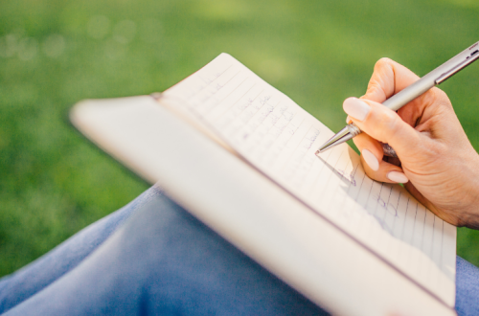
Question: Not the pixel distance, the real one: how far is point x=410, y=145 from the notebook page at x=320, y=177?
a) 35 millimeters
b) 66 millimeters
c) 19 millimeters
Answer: b) 66 millimeters

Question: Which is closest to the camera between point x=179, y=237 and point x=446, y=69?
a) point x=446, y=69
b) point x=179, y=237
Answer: b) point x=179, y=237

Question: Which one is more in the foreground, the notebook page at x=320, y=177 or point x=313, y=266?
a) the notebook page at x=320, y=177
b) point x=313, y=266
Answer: b) point x=313, y=266

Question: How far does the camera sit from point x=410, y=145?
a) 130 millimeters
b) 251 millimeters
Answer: b) 251 millimeters

